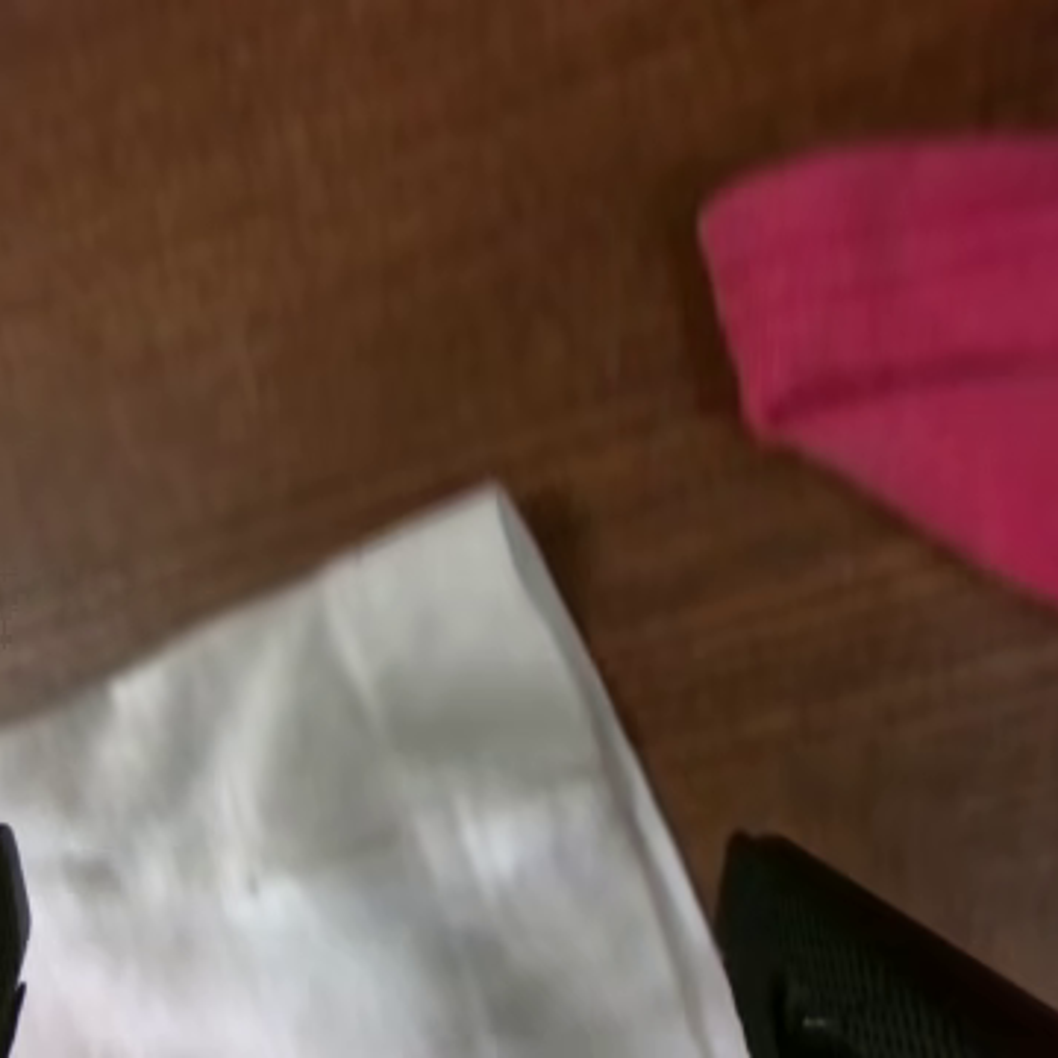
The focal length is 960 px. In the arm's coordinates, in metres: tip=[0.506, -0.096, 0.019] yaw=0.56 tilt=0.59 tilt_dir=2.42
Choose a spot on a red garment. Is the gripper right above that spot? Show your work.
Red garment: pixel (1033, 310)
Going straight down, the gripper lands at: (436, 826)
Error right in the picture ~ 0.071 m
Error up in the picture ~ 0.062 m
Picture right, in the arm's axes = (cos(yaw), sin(yaw)) = (cos(0.56), sin(0.56)) = (0.847, 0.531)
Picture up, in the arm's axes = (-sin(yaw), cos(yaw)) = (-0.531, 0.847)
Move = error right * picture right + error up * picture up = 0.071 * (0.847, 0.531) + 0.062 * (-0.531, 0.847) = (0.027, 0.090) m
Target = tip + move = (0.506, -0.096) + (0.027, 0.090) = (0.533, -0.006) m
Distance to move = sqrt(0.027**2 + 0.090**2) = 0.094 m
Lined up (within 0.02 m)? 0.094 >= 0.02, so no
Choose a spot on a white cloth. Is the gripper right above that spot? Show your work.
White cloth: pixel (354, 868)
Going straight down, the gripper lands at: (436, 826)
Error right in the picture ~ -0.011 m
Error up in the picture ~ -0.006 m
Picture right, in the arm's axes = (cos(yaw), sin(yaw)) = (cos(0.56), sin(0.56)) = (0.847, 0.531)
Picture up, in the arm's axes = (-sin(yaw), cos(yaw)) = (-0.531, 0.847)
Move = error right * picture right + error up * picture up = -0.011 * (0.847, 0.531) + (-0.006) * (-0.531, 0.847) = (-0.006, -0.011) m
Target = tip + move = (0.506, -0.096) + (-0.006, -0.011) = (0.500, -0.107) m
Distance to move = sqrt((-0.006)**2 + (-0.011)**2) = 0.013 m
Lined up (within 0.02 m)? 0.013 < 0.02, so yes
